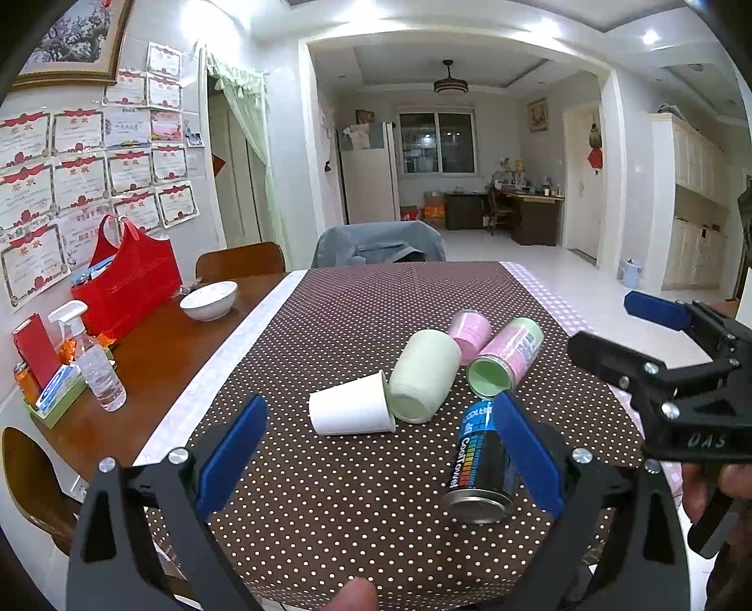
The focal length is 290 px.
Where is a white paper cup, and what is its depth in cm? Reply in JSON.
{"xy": [350, 411], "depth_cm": 29.1}
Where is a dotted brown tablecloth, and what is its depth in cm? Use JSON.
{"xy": [339, 320], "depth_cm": 58.2}
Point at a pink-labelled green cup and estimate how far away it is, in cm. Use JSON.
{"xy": [505, 357], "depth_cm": 32.4}
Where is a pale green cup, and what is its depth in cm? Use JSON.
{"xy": [423, 376], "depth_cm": 31.4}
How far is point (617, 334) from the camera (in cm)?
159.3
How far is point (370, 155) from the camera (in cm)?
347.9
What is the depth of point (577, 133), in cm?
263.8
